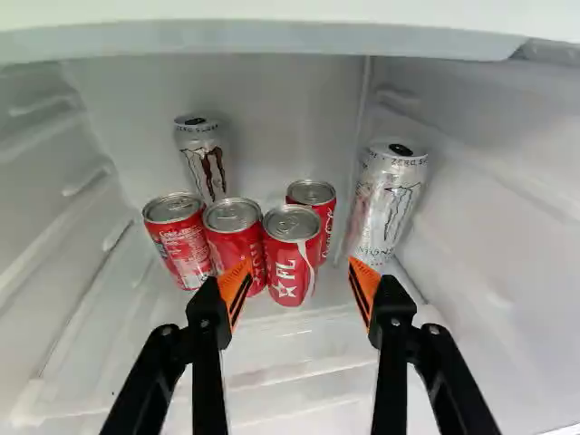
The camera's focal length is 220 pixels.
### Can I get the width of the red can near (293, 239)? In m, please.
0.050 m

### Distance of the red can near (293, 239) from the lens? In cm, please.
18.5 cm

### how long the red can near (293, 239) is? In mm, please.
108 mm

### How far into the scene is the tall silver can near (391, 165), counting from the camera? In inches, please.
7.6 in

